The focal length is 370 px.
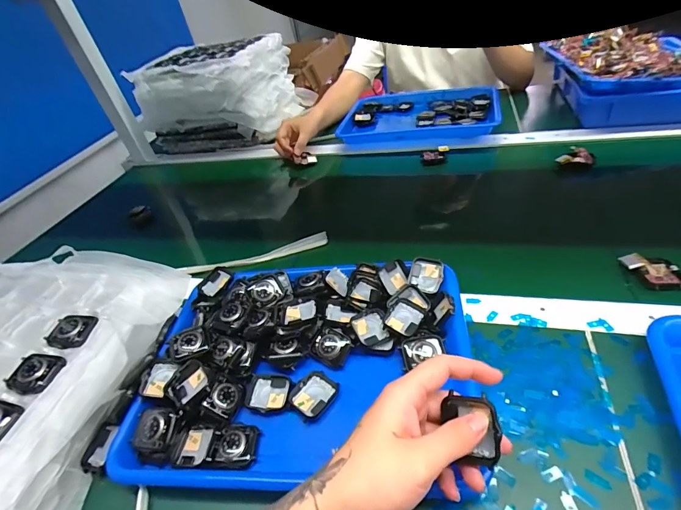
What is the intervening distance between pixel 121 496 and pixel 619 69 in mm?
911

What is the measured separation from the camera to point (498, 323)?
396 millimetres

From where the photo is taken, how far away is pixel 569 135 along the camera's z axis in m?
0.676

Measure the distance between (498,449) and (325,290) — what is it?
23.9 cm

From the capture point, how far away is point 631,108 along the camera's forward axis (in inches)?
24.86

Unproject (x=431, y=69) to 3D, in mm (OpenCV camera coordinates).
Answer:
(244, -496, 978)

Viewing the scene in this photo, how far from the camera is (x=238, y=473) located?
31.8cm

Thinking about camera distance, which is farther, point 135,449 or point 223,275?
point 223,275

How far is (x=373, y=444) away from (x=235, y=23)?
225.8cm

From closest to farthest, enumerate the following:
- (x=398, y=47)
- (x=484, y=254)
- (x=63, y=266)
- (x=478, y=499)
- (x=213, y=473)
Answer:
(x=478, y=499)
(x=213, y=473)
(x=63, y=266)
(x=398, y=47)
(x=484, y=254)

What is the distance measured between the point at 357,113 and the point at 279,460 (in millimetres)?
718

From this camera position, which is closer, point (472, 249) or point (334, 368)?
point (334, 368)

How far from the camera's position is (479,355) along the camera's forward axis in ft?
1.215

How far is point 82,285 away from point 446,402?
1.408 ft

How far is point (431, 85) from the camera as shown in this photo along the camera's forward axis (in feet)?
3.265

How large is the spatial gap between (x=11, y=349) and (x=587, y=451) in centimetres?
56.9

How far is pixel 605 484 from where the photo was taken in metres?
0.275

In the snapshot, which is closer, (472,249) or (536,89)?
(536,89)

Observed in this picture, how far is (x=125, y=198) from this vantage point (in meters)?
0.871

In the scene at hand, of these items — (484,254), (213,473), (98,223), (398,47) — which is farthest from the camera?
(484,254)

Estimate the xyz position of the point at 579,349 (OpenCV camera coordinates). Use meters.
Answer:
(0.234, 0.092, 0.358)

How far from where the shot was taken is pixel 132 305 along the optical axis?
1.352 feet

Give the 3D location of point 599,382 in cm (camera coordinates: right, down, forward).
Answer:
(23.5, 11.6, 33.2)
